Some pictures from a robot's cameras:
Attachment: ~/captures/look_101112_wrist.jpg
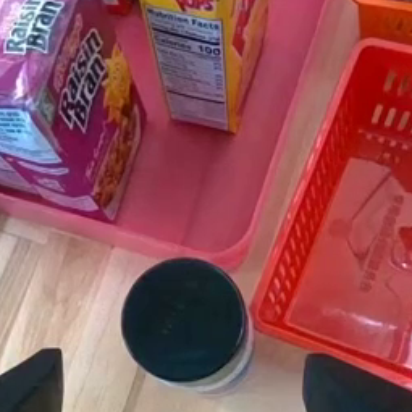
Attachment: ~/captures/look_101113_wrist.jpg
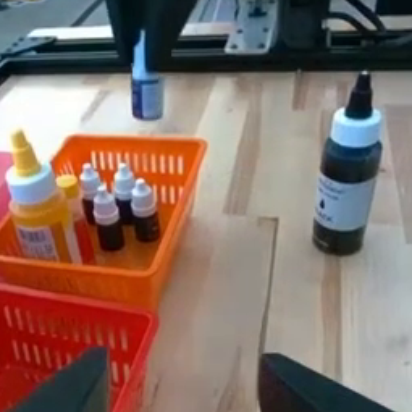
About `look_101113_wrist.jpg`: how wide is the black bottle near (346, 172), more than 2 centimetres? Yes
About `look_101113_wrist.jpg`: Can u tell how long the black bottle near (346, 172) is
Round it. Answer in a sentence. The overall length of the black bottle near (346, 172) works out to 12 centimetres.
